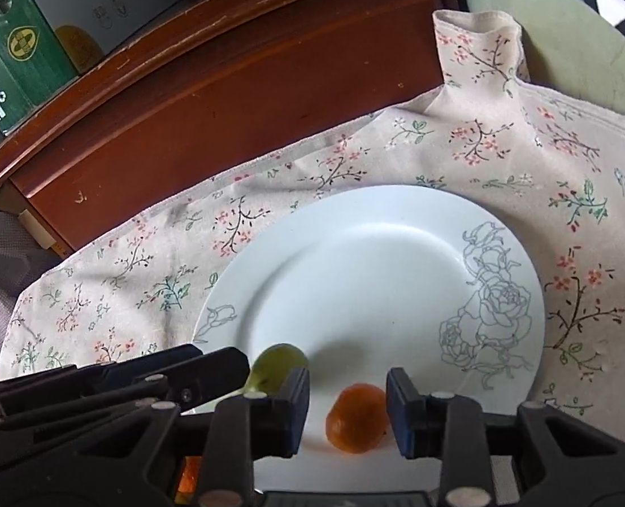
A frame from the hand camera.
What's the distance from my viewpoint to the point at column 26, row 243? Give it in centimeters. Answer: 53.0
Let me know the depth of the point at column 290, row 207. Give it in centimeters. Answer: 31.1
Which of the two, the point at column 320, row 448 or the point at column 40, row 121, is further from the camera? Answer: point at column 40, row 121
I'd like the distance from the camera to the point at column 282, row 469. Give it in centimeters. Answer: 18.4
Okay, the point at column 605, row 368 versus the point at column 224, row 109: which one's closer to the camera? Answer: point at column 605, row 368
